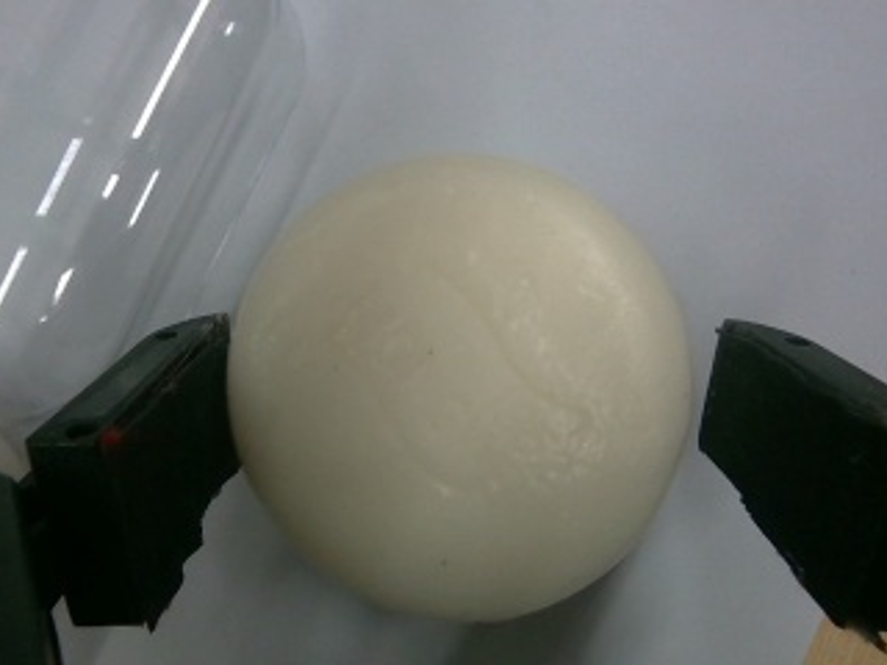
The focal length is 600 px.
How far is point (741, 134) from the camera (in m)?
0.115
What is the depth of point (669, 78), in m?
0.116
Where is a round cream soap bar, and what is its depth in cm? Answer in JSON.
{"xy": [458, 361], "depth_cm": 7.8}
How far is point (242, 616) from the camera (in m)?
0.116
